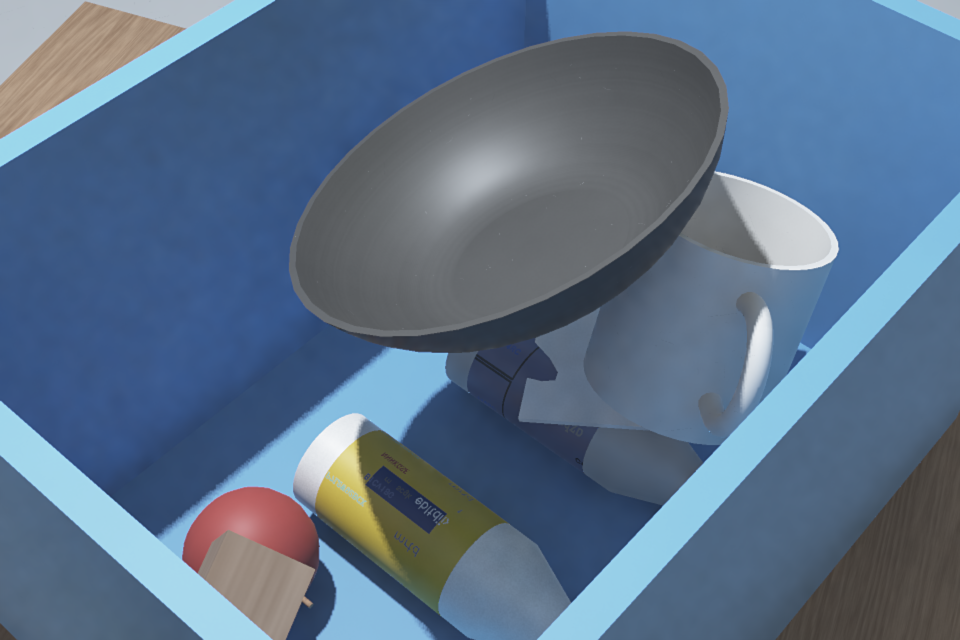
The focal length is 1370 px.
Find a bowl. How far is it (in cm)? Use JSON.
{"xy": [514, 194], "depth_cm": 60.0}
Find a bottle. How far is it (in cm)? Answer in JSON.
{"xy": [428, 533], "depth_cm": 60.2}
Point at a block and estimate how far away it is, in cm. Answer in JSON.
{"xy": [257, 581], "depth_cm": 54.5}
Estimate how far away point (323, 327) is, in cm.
74.4
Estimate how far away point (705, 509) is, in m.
0.412
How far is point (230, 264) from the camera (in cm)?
65.0
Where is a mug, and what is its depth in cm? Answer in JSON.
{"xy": [709, 312], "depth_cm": 54.7}
